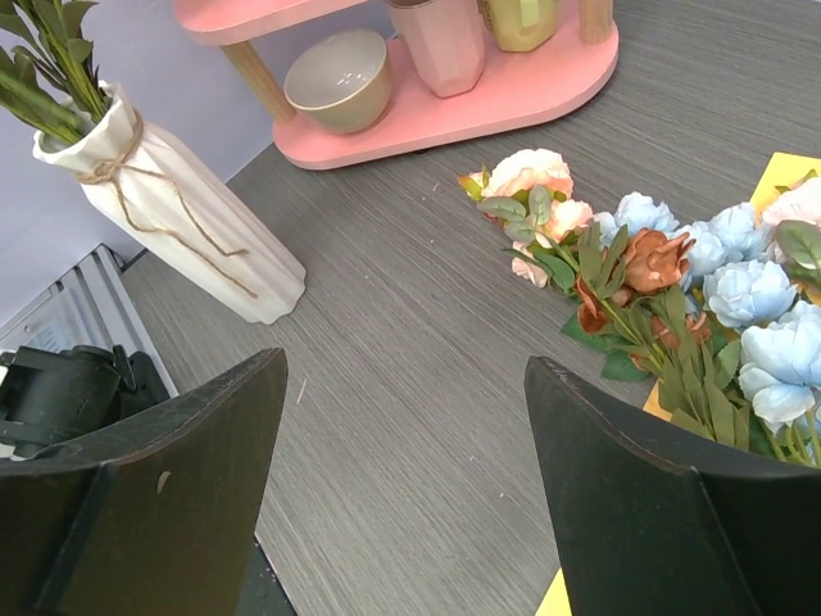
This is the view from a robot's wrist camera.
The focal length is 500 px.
To wedge a folded napkin into the gap between the vase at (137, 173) and the orange rose at (657, 263), which side of the vase should it go against, from the camera's view: left or right? Return JSON.
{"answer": "right"}

Poking the orange rose at (657, 263) so it moves away from the image's vertical centre line: right or left side? Return JSON.
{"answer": "left"}

If this photo were flipped horizontally, which side would the vase be on, right or left? Return JSON.
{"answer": "right"}

